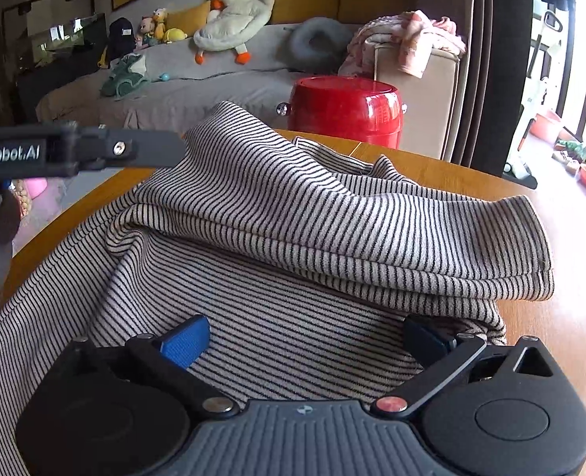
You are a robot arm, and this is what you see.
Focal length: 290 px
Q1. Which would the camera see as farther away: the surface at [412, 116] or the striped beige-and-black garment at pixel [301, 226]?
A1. surface at [412, 116]

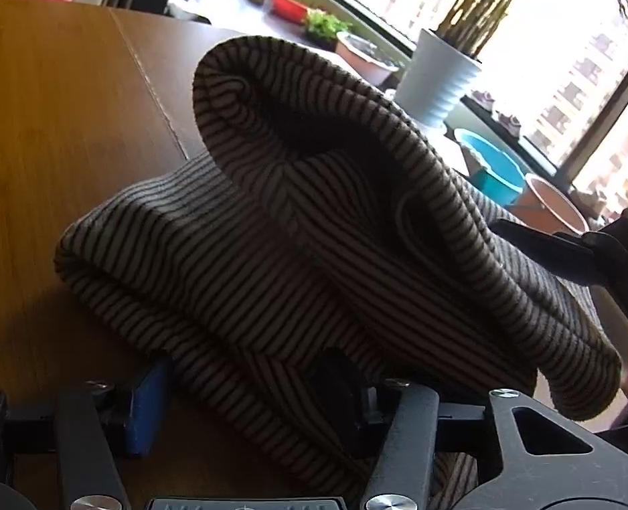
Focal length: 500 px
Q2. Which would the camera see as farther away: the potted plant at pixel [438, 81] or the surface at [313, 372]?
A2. potted plant at pixel [438, 81]

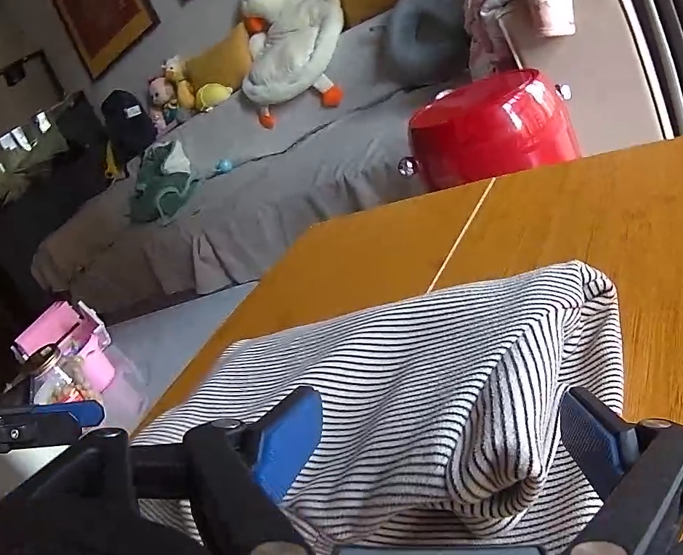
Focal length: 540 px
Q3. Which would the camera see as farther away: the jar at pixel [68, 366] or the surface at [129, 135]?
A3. surface at [129, 135]

